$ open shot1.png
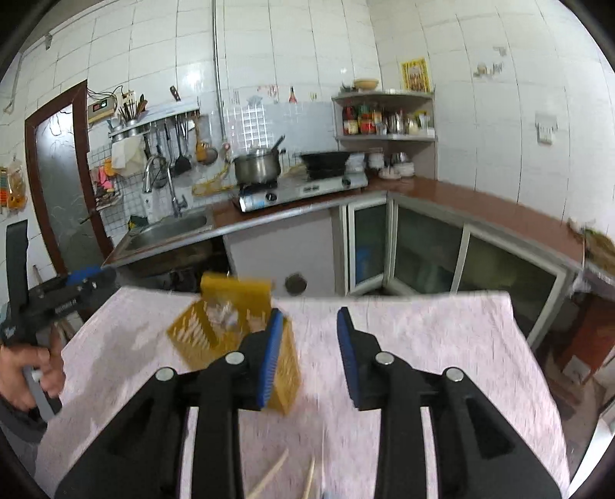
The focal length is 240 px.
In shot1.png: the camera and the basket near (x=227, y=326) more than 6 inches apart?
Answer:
Yes.
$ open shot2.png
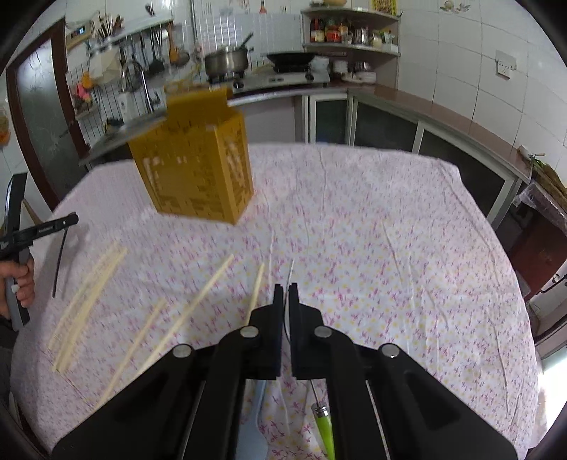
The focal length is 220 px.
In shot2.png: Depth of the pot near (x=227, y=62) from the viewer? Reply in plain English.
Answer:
It's about 33.5 inches away.
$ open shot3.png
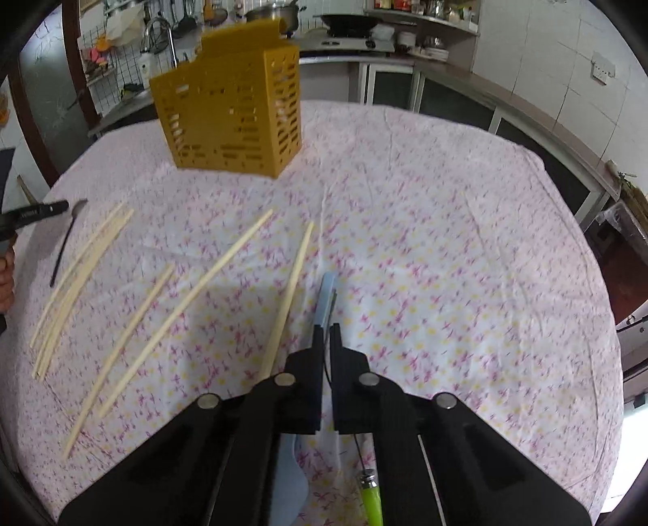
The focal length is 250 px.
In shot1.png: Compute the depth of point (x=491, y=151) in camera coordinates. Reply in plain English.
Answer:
Its depth is about 40.0 inches.
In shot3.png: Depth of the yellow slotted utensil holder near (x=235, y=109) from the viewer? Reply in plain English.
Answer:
Somewhere near 7.3 inches.
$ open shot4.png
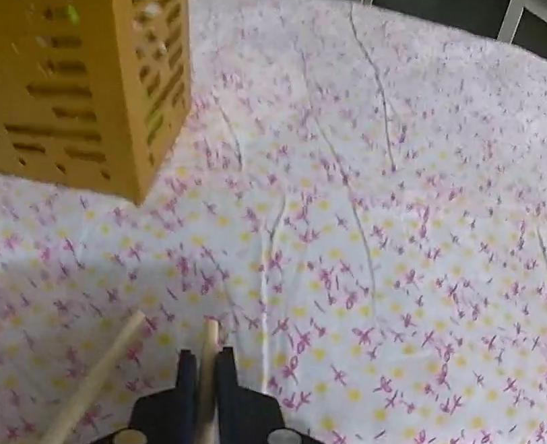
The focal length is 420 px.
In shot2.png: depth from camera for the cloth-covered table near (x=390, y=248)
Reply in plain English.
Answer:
9.4 inches.
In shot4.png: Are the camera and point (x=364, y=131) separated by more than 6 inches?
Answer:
Yes.
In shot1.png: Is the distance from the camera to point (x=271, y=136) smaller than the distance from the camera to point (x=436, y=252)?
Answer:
No.
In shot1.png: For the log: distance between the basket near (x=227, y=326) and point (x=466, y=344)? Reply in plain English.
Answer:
They're about 15.2 inches apart.
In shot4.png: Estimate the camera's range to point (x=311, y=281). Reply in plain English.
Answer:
Point (x=311, y=281) sits about 6.1 inches away.
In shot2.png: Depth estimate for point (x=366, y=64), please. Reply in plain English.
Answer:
Depth: 49.7 inches.
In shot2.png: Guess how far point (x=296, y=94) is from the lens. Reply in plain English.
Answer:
It's roughly 38.8 inches from the lens.
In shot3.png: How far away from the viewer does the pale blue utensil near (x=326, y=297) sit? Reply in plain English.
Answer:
Depth: 6.4 inches.
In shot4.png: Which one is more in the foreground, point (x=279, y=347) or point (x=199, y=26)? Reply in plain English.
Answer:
Should be point (x=279, y=347).
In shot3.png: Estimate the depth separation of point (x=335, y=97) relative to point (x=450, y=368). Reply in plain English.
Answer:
Point (x=335, y=97) is farther by 34.4 inches.
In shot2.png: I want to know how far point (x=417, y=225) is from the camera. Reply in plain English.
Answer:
Point (x=417, y=225) sits about 10.3 inches away.
